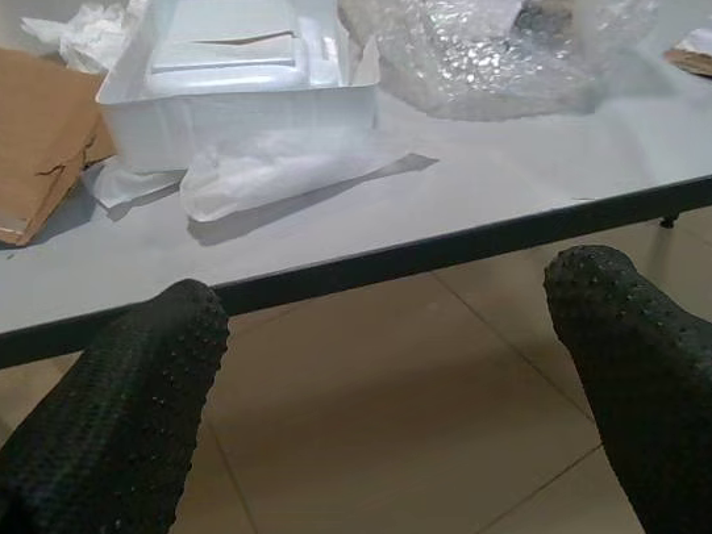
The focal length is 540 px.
<question>Seen from the camera, which is farther off, the spot at pixel (249,259) or the white tray at (244,61)? Return JSON.</question>
<answer>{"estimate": "white tray at (244,61)"}</answer>
<question>Along the viewing direction, how far away is the spot at pixel (554,272)? Give it in cm. Return JSON.</question>
<answer>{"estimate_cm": 10}</answer>
<question>Has the spot at pixel (212,147) got more than 10 cm of space between it and the camera? Return JSON.</question>
<answer>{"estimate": true}</answer>
<question>Which sits in front relative to the camera, the spot at pixel (625,144) or the spot at pixel (65,263)? Return JSON.</question>
<answer>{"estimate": "spot at pixel (65,263)"}</answer>
<question>Which is farther from the spot the photo was taken from, the spot at pixel (87,526) or the spot at pixel (274,99)? Return JSON.</question>
<answer>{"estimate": "spot at pixel (274,99)"}</answer>
